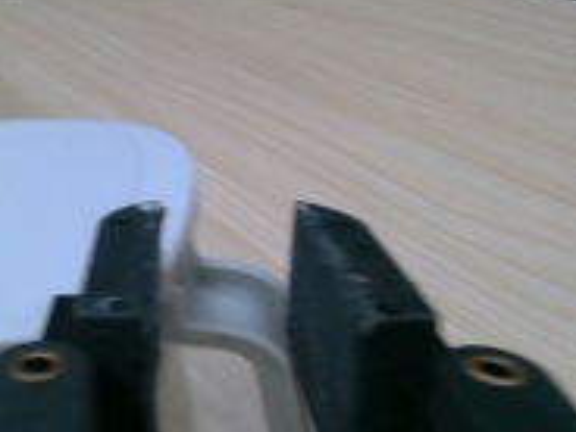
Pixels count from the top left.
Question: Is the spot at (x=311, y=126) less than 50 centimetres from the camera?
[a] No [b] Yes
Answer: [b] Yes

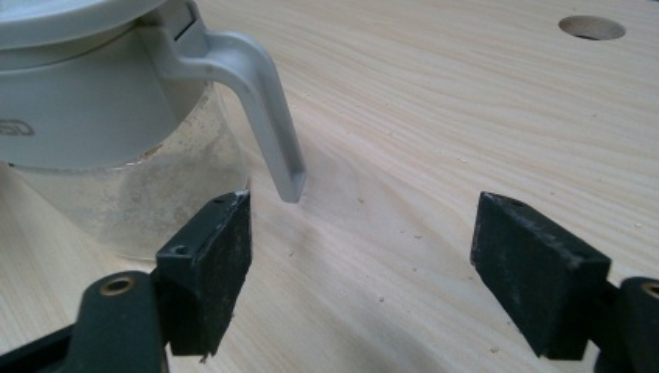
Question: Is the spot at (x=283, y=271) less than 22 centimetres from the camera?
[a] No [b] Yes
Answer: [b] Yes

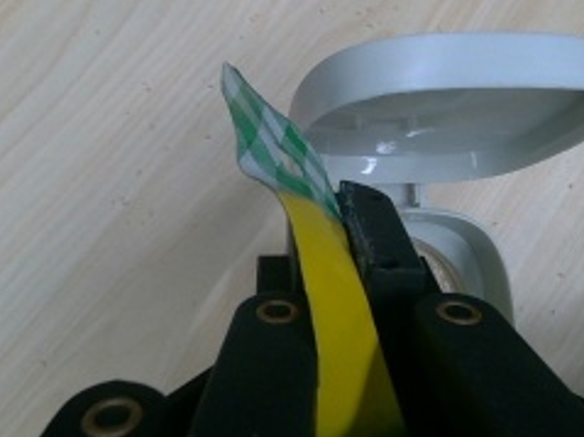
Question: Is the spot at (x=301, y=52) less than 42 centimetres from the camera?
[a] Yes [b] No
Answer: [a] Yes

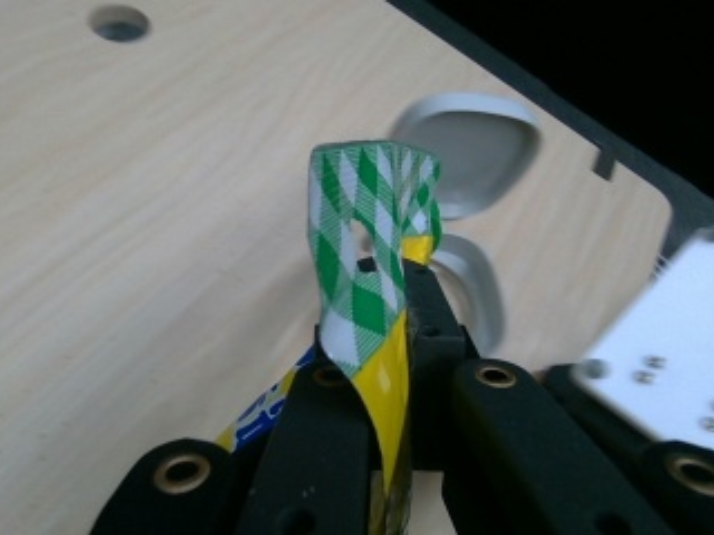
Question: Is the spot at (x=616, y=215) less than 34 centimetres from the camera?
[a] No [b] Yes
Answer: [a] No

